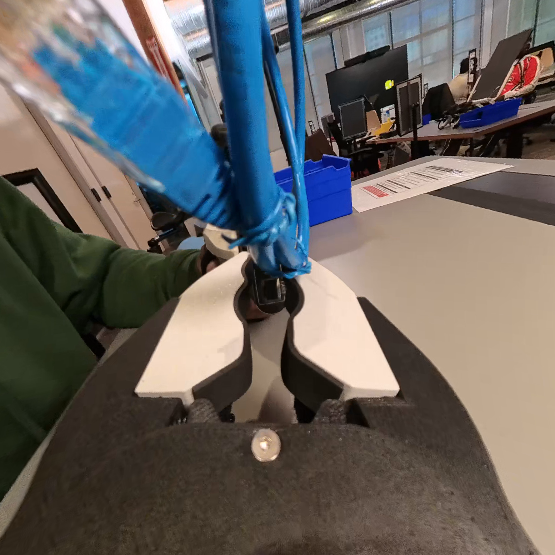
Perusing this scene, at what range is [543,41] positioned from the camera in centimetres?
494.4

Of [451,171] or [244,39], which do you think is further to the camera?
[451,171]

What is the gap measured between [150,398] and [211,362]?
17mm

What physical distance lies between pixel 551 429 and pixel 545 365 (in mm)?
45

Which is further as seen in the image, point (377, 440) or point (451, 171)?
point (451, 171)

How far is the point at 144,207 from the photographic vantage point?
13.043 feet

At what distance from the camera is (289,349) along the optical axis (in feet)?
0.246

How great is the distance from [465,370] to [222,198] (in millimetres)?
204

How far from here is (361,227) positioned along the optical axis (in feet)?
1.434

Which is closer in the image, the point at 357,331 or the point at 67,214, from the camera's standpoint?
the point at 357,331

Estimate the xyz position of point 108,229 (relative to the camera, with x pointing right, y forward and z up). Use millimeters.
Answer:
(-2021, 2946, 582)

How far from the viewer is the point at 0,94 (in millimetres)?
2076

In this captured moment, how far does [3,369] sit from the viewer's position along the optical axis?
0.227 meters

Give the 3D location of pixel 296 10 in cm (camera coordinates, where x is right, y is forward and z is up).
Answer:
(0.7, 8.9, 9.7)

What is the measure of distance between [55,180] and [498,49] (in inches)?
162.75

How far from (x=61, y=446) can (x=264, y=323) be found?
0.241 m

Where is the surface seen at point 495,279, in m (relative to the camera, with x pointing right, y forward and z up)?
(0.205, 0.243, -0.002)

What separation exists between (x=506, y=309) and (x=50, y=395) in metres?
0.440

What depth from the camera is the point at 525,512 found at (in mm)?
119

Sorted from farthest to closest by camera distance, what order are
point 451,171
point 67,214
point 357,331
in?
point 67,214 → point 451,171 → point 357,331

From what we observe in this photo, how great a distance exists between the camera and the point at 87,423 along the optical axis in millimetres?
57

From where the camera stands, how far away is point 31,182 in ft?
1.749

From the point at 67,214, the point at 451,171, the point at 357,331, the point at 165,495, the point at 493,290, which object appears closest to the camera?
the point at 165,495
